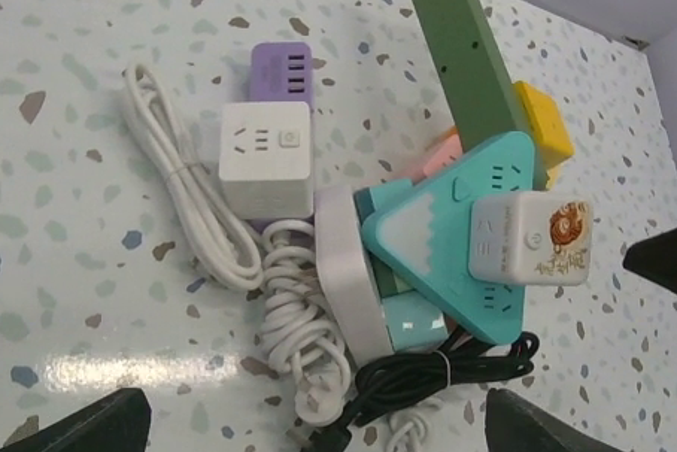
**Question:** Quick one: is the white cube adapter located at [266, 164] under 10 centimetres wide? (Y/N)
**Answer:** Y.

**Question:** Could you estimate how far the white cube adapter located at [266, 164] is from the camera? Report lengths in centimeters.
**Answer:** 37.2 centimetres.

